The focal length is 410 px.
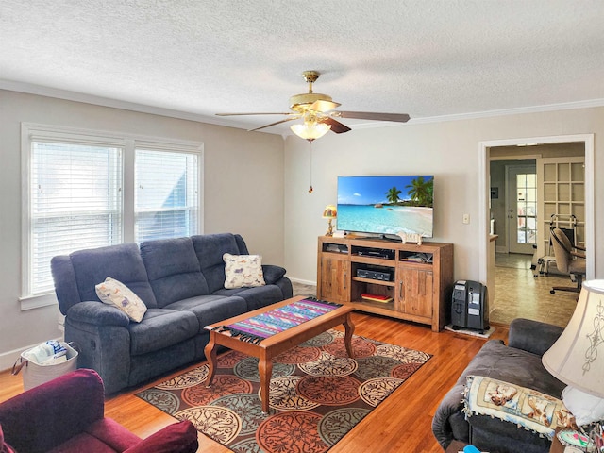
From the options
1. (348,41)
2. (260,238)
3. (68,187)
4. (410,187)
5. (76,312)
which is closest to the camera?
(348,41)

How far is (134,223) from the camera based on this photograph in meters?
4.56

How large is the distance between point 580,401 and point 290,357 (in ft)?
8.40

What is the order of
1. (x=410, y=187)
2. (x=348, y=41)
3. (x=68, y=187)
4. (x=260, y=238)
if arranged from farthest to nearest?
(x=260, y=238) > (x=410, y=187) > (x=68, y=187) > (x=348, y=41)

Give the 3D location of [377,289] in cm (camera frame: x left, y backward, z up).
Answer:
(-101, -544, -84)

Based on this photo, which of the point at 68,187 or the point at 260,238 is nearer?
the point at 68,187

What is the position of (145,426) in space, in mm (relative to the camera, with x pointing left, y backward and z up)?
(1028, -2684, -1314)

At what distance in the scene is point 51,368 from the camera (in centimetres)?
295

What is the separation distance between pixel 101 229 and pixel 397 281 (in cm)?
335

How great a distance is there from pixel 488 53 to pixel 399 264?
2642 millimetres

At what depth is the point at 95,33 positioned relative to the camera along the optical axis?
7.89ft

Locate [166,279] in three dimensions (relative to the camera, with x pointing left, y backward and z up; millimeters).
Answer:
(1402, -4219, -552)

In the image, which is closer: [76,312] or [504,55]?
[504,55]

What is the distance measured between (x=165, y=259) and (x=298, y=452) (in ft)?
8.28

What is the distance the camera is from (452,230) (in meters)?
4.95

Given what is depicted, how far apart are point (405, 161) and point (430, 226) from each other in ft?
3.17

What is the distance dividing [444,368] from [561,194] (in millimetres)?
5596

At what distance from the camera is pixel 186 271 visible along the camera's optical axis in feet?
14.5

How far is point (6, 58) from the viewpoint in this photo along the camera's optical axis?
285 cm

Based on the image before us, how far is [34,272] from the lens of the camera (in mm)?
3793

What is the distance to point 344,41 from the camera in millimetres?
2506

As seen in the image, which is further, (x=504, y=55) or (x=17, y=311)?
(x=17, y=311)

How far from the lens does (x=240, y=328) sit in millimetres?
3154
